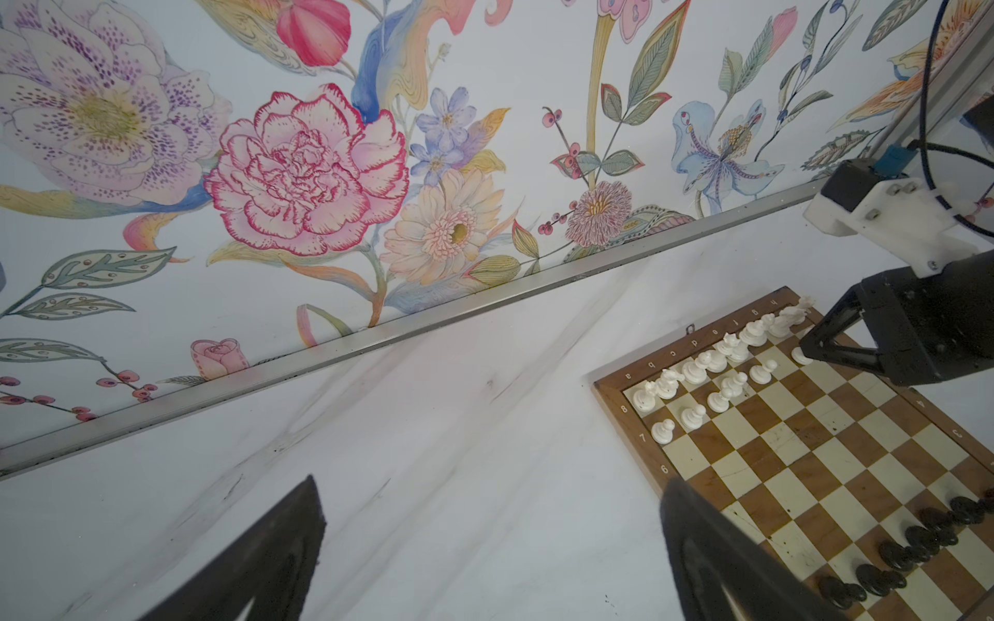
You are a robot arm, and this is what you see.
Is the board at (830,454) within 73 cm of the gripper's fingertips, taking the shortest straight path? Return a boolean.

true

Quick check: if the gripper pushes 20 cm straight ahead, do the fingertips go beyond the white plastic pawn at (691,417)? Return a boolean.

true

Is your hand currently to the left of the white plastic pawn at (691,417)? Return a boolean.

true

